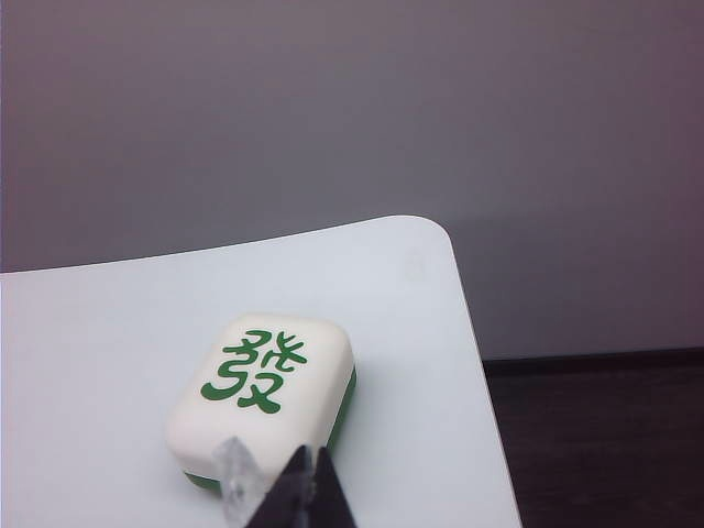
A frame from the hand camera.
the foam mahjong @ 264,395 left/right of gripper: Left.
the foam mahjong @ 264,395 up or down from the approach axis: Down.
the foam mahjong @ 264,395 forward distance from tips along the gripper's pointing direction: 12.6 centimeters.
